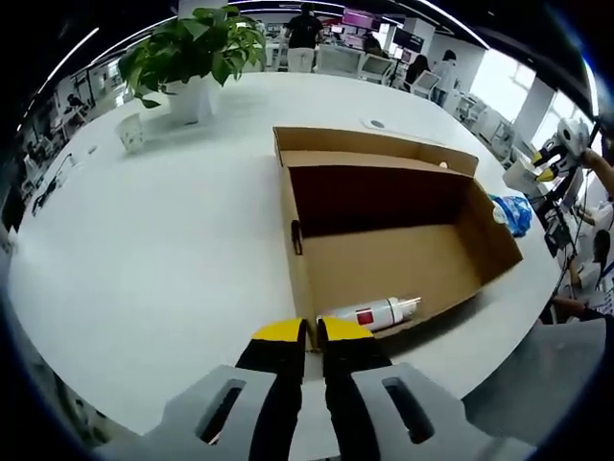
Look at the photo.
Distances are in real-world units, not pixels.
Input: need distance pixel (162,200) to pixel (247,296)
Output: 0.21 metres.
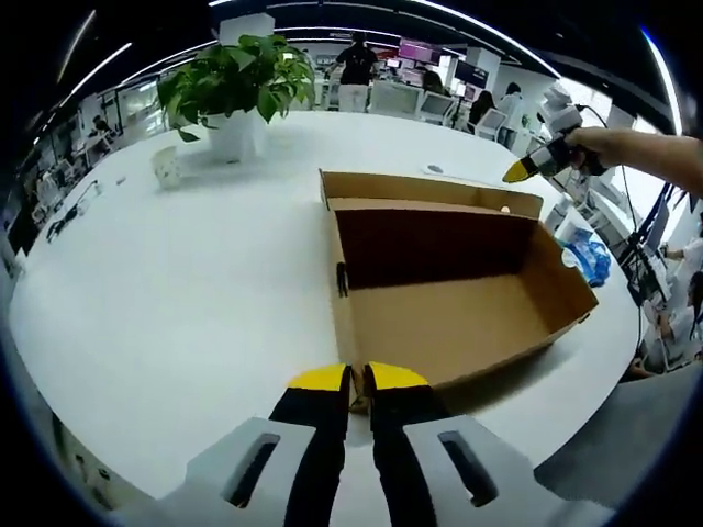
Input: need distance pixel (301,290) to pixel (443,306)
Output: 0.16 metres.
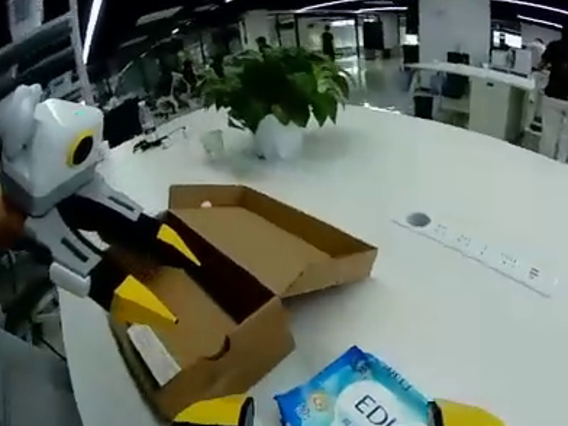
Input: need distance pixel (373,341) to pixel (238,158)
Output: 0.68 metres.
